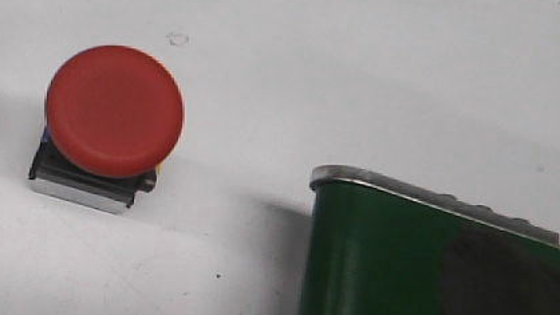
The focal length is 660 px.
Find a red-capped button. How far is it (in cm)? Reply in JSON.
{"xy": [113, 99], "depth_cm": 18.3}
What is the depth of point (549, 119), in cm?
32.4
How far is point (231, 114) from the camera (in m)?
0.275
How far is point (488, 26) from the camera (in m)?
0.330
